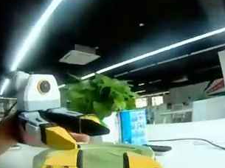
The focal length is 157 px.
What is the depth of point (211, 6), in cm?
249.7
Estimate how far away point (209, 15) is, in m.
2.779
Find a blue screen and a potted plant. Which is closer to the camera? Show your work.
Blue screen: at (133, 125), depth ≈ 53.5 cm
Potted plant: at (100, 96), depth ≈ 66.7 cm
Compare the depths: 53.5 < 66.7
Answer: blue screen
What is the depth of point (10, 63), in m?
4.238
